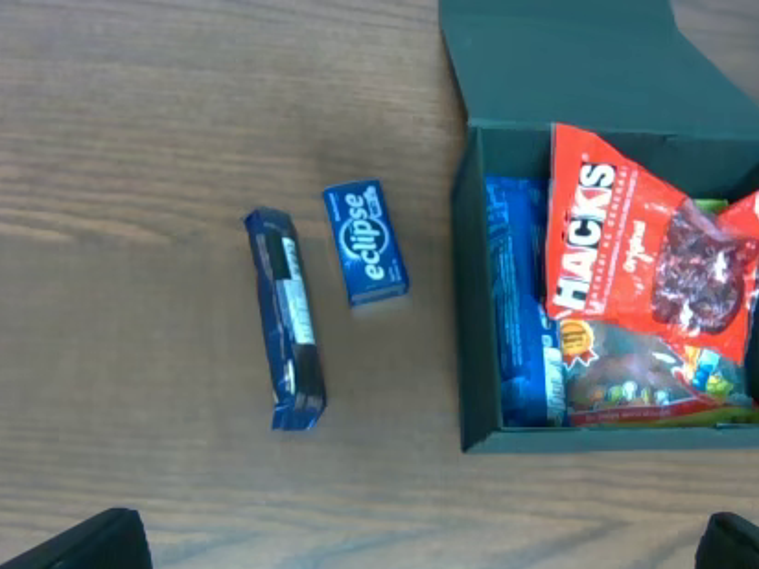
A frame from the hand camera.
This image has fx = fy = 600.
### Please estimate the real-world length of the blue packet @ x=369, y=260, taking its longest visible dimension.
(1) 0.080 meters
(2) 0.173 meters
1

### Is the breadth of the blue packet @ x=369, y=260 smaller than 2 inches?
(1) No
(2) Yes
2

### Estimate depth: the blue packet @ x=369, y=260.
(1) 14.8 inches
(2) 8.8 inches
1

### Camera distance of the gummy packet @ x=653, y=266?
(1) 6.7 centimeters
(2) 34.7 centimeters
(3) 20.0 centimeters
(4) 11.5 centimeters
2

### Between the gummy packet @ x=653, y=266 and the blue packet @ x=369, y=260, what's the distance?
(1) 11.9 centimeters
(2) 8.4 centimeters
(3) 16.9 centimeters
3

